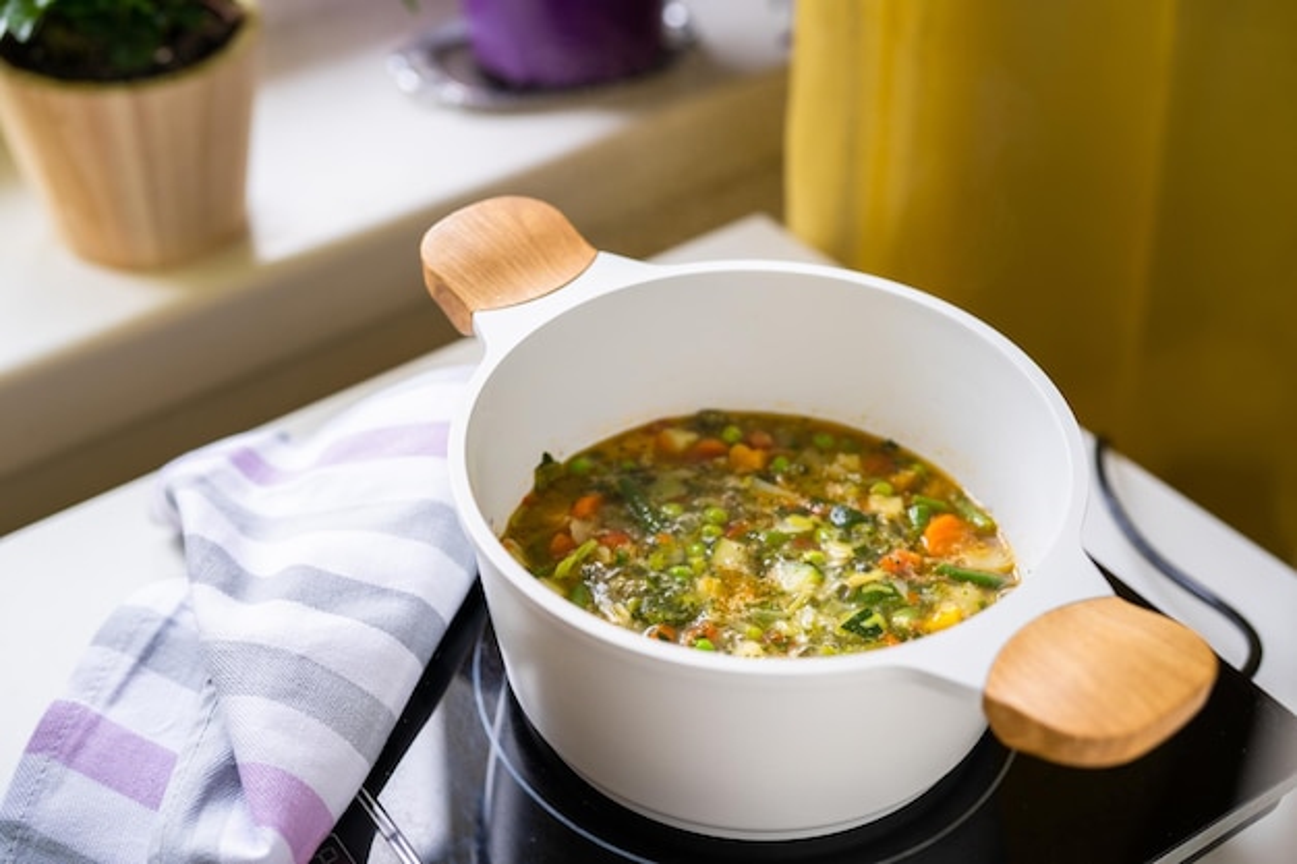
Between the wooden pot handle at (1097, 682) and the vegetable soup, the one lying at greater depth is the vegetable soup.
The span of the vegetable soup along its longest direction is 8.2 inches.
